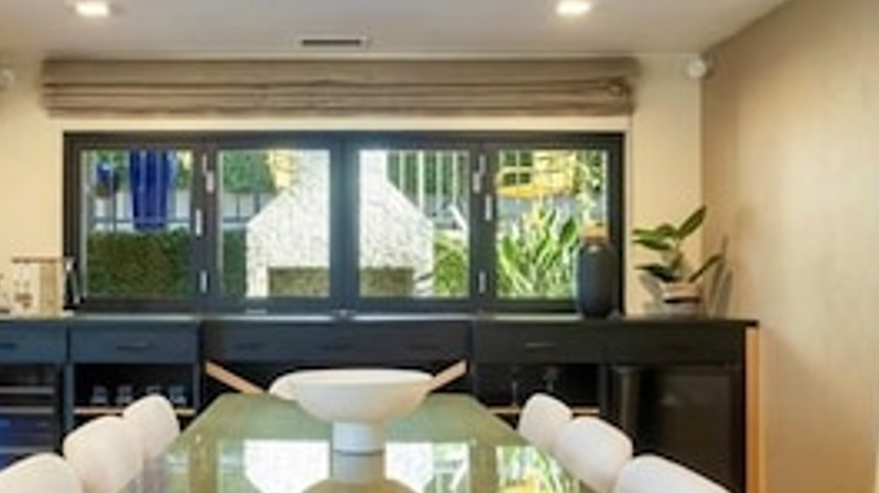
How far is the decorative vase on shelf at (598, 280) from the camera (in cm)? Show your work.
Endpoints: (598, 231), (597, 318)
Actual size ≈ 39.8 cm
Apparent size = sqrt((598 - 597)^2 + (318 - 231)^2) = 87 px
Focal length ≈ 1050 px
Distance = focal length * actual size / apparent size = 1050 * 39.8 / 87 = 480.3 cm
